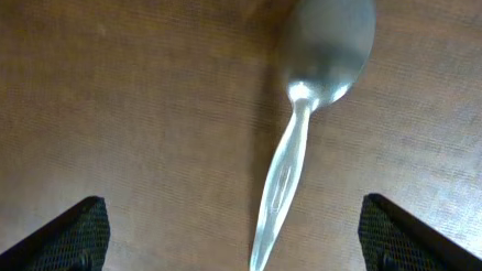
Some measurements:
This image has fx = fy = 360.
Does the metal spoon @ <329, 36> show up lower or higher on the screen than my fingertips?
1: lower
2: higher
2: higher
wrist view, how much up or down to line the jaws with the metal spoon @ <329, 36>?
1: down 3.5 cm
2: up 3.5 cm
2: up 3.5 cm
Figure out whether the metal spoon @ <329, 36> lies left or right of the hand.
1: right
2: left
1: right
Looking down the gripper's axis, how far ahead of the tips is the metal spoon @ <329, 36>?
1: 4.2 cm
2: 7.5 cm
1: 4.2 cm
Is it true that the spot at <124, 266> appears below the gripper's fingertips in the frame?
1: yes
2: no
1: yes
